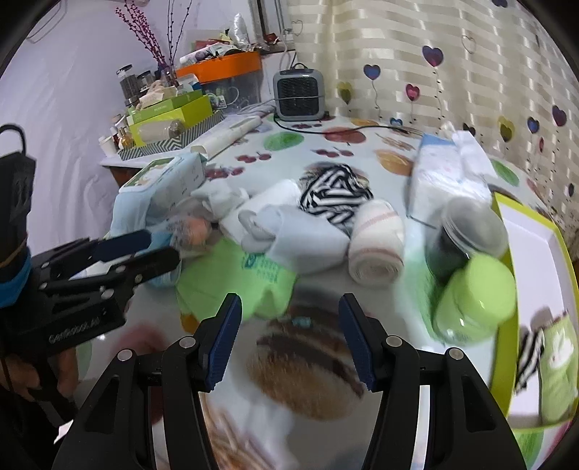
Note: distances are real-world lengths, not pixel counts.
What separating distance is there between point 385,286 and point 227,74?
0.71 metres

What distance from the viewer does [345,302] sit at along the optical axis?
10.8 centimetres

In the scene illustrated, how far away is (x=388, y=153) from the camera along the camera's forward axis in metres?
0.33

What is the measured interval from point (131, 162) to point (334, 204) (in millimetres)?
652

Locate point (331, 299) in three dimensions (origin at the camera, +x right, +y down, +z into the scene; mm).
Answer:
(36, 47, 176)

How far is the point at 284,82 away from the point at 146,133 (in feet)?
1.25

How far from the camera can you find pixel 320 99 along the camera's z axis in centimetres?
43.3

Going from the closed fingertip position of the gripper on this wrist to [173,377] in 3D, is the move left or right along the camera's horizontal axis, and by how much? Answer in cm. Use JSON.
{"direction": "left", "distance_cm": 3.8}

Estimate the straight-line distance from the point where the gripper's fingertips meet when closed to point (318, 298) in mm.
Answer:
55

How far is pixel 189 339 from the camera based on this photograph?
77 mm

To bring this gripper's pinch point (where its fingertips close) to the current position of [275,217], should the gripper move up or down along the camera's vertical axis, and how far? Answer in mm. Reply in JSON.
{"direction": "up", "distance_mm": 56}

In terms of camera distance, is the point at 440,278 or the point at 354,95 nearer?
the point at 440,278

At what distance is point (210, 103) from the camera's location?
2.014ft

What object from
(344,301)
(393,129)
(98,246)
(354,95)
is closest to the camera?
(344,301)

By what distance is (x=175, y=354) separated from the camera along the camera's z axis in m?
0.07

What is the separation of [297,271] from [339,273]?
0.04 m

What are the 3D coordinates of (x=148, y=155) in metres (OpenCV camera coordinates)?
(-0.406, -0.253, 0.519)

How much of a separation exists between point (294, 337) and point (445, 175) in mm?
203

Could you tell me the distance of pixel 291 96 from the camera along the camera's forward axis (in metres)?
0.43

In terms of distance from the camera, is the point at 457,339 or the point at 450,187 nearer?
the point at 457,339

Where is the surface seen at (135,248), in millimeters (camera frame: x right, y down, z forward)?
(-138, 6, 167)

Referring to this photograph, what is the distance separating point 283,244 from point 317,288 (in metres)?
0.05

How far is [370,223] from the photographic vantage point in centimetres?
17.0

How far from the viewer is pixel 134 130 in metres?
0.54

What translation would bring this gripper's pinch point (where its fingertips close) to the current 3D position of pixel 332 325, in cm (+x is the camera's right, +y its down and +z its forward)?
(3.3, 2.8, 3.2)

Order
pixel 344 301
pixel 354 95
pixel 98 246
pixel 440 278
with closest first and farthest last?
1. pixel 344 301
2. pixel 98 246
3. pixel 440 278
4. pixel 354 95

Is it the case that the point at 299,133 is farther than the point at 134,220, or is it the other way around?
the point at 299,133
